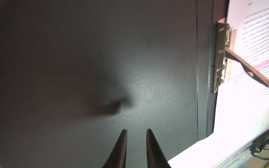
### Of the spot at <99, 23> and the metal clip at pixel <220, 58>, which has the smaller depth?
the spot at <99, 23>

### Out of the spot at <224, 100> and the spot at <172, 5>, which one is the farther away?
the spot at <224, 100>

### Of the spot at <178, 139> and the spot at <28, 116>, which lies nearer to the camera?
the spot at <28, 116>

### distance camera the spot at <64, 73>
~7.9 cm

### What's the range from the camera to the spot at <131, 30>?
~8.5 cm

